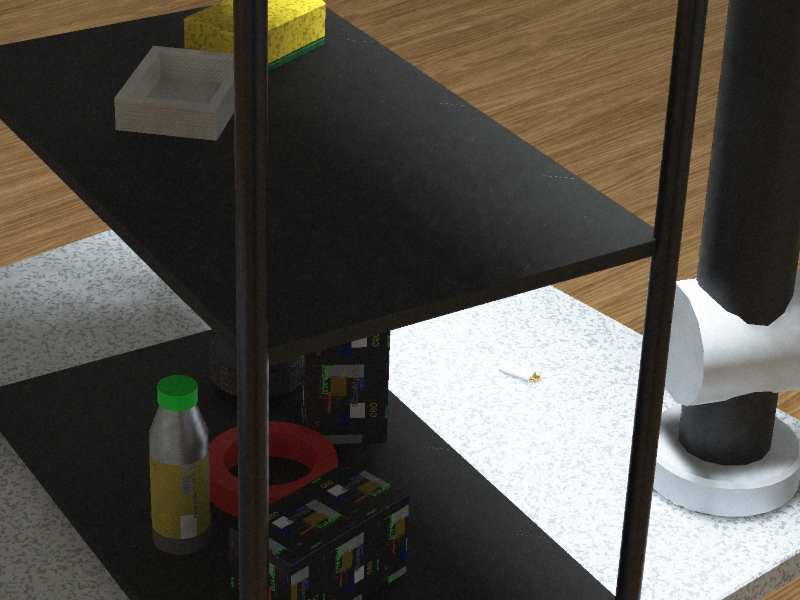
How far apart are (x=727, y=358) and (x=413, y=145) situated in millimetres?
310

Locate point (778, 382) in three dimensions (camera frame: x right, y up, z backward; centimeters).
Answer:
(30.1, -6.6, -161.1)

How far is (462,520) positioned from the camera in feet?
5.294

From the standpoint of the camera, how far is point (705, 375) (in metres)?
1.579

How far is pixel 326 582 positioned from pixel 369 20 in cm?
295.5

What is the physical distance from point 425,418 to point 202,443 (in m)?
0.293

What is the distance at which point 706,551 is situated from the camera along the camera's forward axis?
5.275 feet

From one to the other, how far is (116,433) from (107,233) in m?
0.383

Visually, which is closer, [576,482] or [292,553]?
[292,553]

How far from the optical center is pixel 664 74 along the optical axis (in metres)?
4.117

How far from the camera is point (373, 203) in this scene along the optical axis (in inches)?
54.99

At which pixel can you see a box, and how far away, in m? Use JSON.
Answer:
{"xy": [333, 538], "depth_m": 1.465}

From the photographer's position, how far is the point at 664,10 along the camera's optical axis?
4.423m

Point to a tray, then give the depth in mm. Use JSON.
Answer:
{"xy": [178, 94], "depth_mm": 1538}

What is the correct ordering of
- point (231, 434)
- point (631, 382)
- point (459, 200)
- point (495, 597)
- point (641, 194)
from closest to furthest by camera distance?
point (459, 200) < point (495, 597) < point (231, 434) < point (631, 382) < point (641, 194)

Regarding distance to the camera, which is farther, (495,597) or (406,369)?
(406,369)

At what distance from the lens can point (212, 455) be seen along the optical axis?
1640 millimetres

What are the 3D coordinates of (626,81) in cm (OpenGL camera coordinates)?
(45.7, 44.1, -408.0)

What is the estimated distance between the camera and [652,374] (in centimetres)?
141.1
